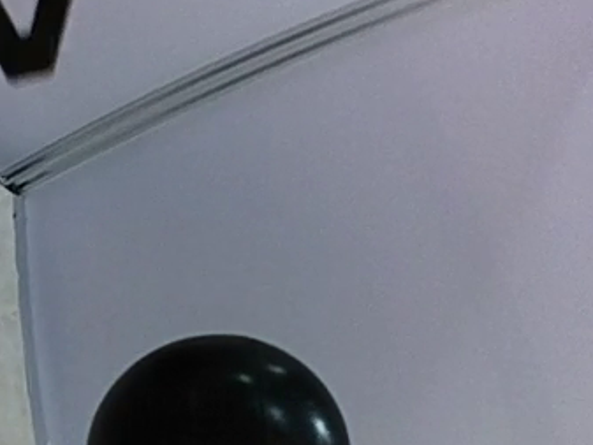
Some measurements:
### I'd like to know the distance between the point at (514, 301) and the point at (131, 162). I need it in millimetres.
479mm.

### what depth is the point at (514, 301) at
I need it in millimetres.
540mm.

### What's the spatial distance between the point at (512, 336) and the point at (365, 410) in millimetres?
155mm.

### Depth reading at the point at (131, 162) in millimetres?
732mm.

### ok so the point at (67, 215) and the point at (512, 336), which one is further away from the camera in this shot
The point at (67, 215).

### How far is the point at (365, 410) from where the picture was taken in millimetres?
540mm.

### What distance is the point at (14, 148) from the camera at in millimetres?
731mm.

